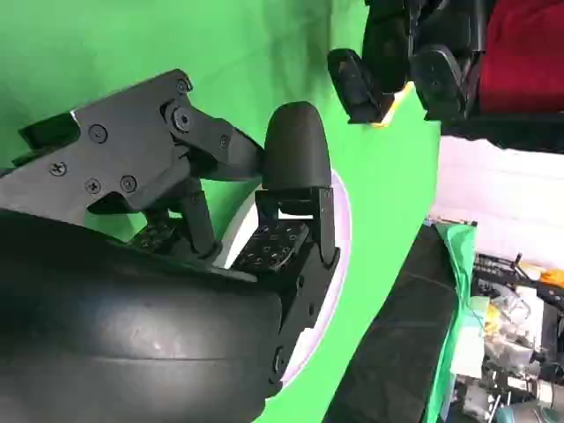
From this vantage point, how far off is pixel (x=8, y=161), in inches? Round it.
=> It's 4 in away.
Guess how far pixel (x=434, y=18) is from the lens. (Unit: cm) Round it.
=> Maybe 19 cm.
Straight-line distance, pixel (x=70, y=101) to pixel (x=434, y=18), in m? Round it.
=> roughly 0.19 m
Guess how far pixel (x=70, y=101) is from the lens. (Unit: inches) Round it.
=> Roughly 5 in.
